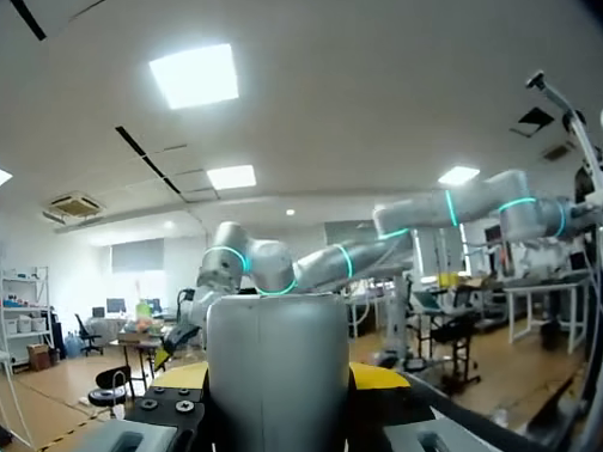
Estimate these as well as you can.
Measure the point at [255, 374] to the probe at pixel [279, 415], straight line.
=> They're about 1.6 centimetres apart.
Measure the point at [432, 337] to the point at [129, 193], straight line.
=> They're about 433.6 centimetres apart.
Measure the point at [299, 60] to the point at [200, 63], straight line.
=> They're about 71.1 centimetres apart.
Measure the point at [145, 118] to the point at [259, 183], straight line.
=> They're about 204.9 centimetres apart.
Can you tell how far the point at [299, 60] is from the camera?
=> 160.5 centimetres.
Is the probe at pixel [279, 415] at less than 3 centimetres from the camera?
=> No
